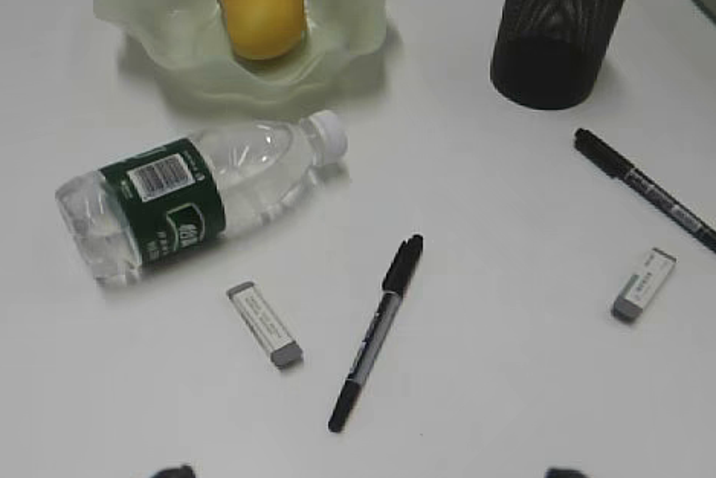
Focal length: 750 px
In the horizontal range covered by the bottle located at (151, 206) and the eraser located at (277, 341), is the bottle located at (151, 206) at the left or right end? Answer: left
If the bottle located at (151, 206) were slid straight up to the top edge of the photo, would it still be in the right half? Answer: no
